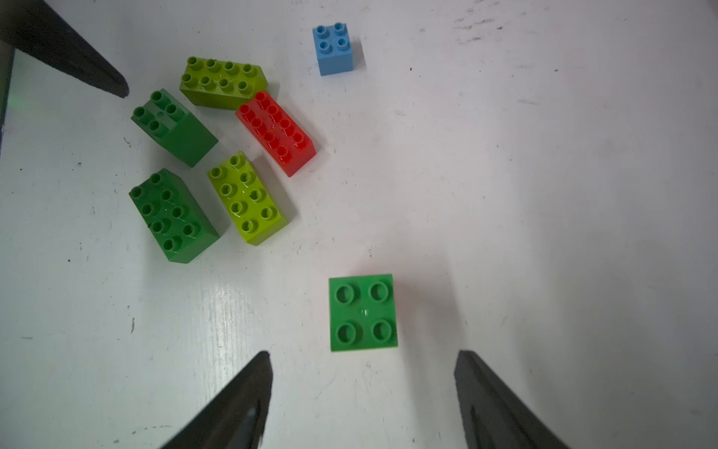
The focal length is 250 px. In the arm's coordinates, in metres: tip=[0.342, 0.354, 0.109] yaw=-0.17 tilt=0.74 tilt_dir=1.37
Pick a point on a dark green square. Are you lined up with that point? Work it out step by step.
Dark green square: pixel (172, 126)
Where the gripper would land if lowered straight down: (362, 354)
Error right in the picture: about -0.141 m
Error up in the picture: about 0.138 m
Picture right, in the arm's axes = (cos(yaw), sin(yaw)) = (cos(-0.17), sin(-0.17)) = (0.986, -0.169)
Picture up, in the arm's axes = (-sin(yaw), cos(yaw)) = (0.169, 0.986)
Move = error right * picture right + error up * picture up = -0.141 * (0.986, -0.169) + 0.138 * (0.169, 0.986) = (-0.116, 0.160) m
Goal = tip + move = (0.342, 0.354) + (-0.116, 0.160) = (0.226, 0.514) m
Length of the move = sqrt((-0.116)^2 + 0.160^2) = 0.198 m
Lined up (within 0.02 m)? 0.198 >= 0.02, so no
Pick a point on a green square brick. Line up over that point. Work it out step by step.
Green square brick: pixel (363, 313)
Where the gripper would land if lowered straight down: (362, 354)
Error right in the picture: about 0.000 m
Error up in the picture: about 0.017 m
Picture right, in the arm's axes = (cos(yaw), sin(yaw)) = (cos(-0.17), sin(-0.17)) = (0.986, -0.169)
Picture up, in the arm's axes = (-sin(yaw), cos(yaw)) = (0.169, 0.986)
Move = error right * picture right + error up * picture up = 0.000 * (0.986, -0.169) + 0.017 * (0.169, 0.986) = (0.003, 0.017) m
Goal = tip + move = (0.342, 0.354) + (0.003, 0.017) = (0.345, 0.371) m
Length of the move = sqrt(0.003^2 + 0.017^2) = 0.017 m
Lined up before the move (within 0.02 m)? 0.017 < 0.02, so yes
